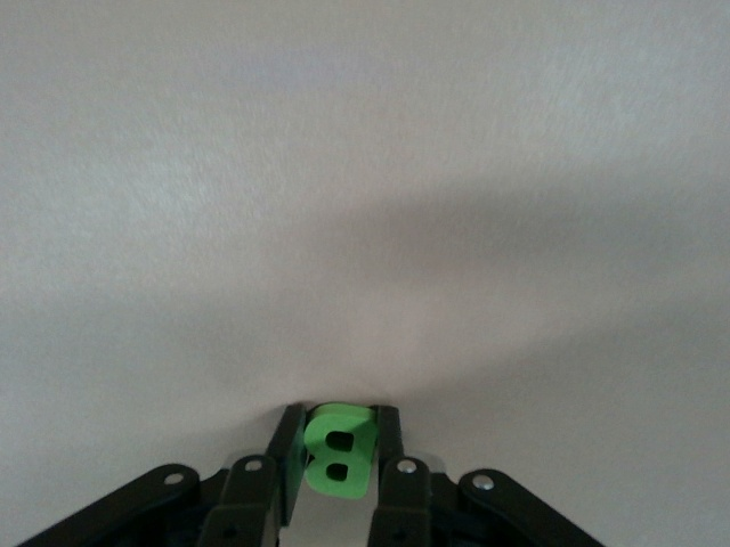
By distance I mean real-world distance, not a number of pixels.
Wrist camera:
A straight line from pixel (x=679, y=467) to pixel (x=261, y=76) would be 7.9 inches long.
From pixel (x=486, y=147) to pixel (x=509, y=357) it is 2.8 inches.
Pixel (x=679, y=467) sits 6.3 inches from the camera.
